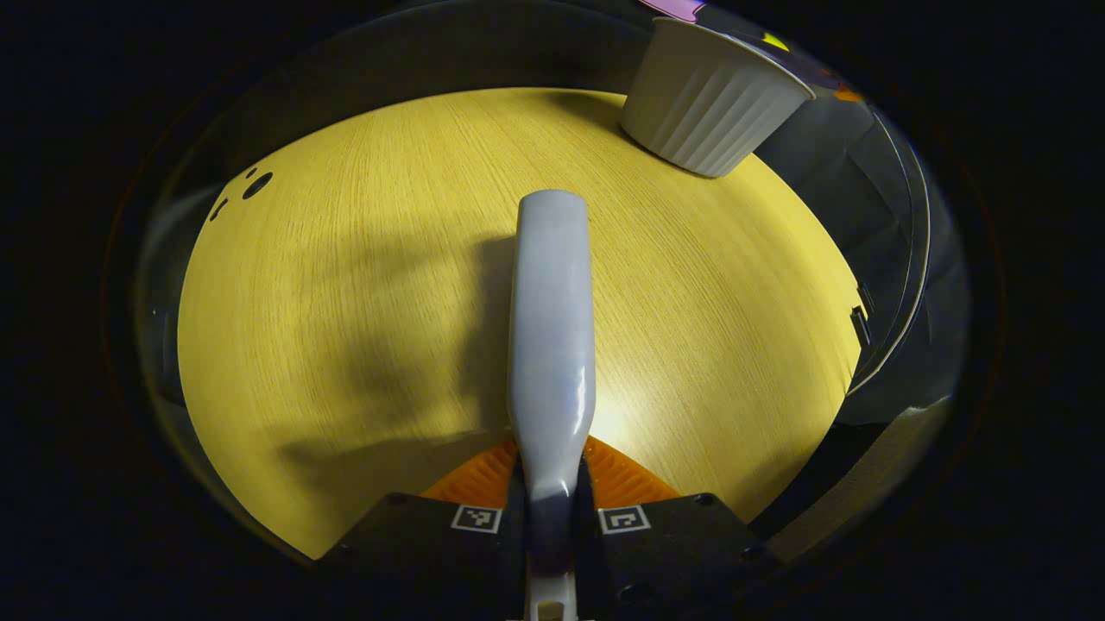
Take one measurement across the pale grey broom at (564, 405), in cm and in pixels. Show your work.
Real size ≈ 2.9 cm
Edges: (511, 405), (595, 405)
Size in the image = 595 - 511 = 84 px
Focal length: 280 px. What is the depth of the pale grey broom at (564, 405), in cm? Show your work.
Distance from the camera = focal length * real size / size in the image = 280 * 2.9 / 84 = 9.7 cm
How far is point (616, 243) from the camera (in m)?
0.175
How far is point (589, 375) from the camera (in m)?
0.092
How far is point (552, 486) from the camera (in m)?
0.080
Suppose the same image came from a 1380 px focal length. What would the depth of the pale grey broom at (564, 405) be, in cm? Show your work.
Distance from the camera = focal length * real size / size in the image = 1380 * 2.9 / 84 = 47.6 cm
